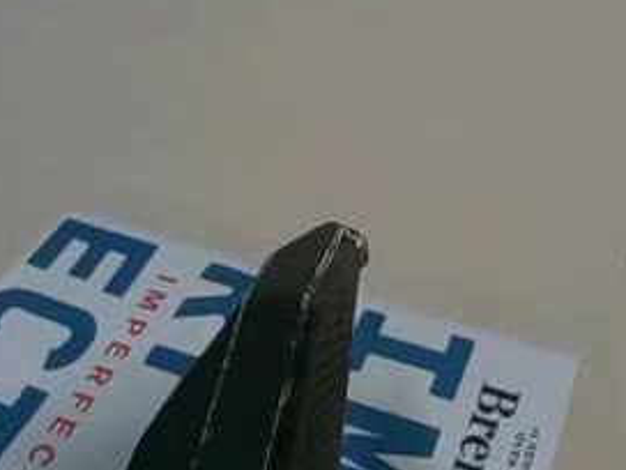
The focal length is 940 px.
From where this photo was taken, how far away is the point at [189, 300]? Roughly is fine.
334 mm
how far away is the point at [459, 42] from the camera in this shot
Roughly is fine.
380 mm
please estimate depth for the point at [155, 289]
Roughly is fine.
339 mm
depth from camera for the point at [413, 81]
Roughly is fine.
374 mm
What depth does the camera see the point at [120, 111] at? Roughly is fine.
394 mm
distance from camera to the point at [505, 33]? Roughly is fine.
378 mm
Quick check: how far is the point at [459, 42] from the point at [120, 111]? Roughly is fine.
140 mm
Find the real distance, not the image one, between the point at [362, 164] and the point at [413, 81]. Roughly is fine.
43 mm
